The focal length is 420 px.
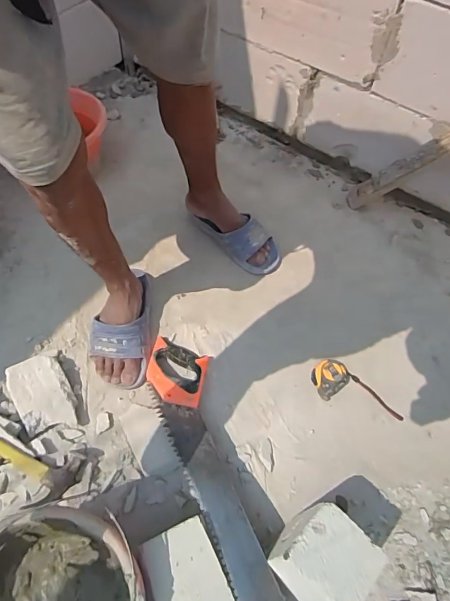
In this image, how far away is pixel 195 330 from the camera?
34.70 inches

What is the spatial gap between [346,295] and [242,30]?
27.11 inches

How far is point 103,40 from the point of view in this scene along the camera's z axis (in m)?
1.24

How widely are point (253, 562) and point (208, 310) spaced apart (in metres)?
0.48

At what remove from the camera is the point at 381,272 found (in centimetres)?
100.2

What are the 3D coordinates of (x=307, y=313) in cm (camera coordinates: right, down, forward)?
(18.6, 2.9, 93.9)

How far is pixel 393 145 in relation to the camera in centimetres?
95.4

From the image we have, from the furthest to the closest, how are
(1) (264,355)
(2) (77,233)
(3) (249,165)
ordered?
(3) (249,165) → (1) (264,355) → (2) (77,233)

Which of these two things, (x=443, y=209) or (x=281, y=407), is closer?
(x=281, y=407)

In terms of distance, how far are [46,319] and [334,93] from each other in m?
0.84

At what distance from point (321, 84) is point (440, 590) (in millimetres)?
1030

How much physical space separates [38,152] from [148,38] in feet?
0.66

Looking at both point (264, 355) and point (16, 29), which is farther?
point (264, 355)

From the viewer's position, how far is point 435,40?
0.81 m

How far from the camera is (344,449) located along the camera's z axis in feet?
2.51

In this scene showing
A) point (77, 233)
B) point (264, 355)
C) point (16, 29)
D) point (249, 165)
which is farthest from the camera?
point (249, 165)

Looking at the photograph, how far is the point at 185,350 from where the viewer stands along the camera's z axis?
831 mm

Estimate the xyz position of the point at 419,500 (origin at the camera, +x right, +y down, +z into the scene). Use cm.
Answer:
(33.8, 34.6, 72.1)

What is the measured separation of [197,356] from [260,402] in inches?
6.05

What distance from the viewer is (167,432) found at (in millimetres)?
719

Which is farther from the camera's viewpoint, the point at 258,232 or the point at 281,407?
the point at 258,232

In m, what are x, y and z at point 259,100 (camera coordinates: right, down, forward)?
(0.092, -0.538, 1.119)

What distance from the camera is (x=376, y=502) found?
2.353ft
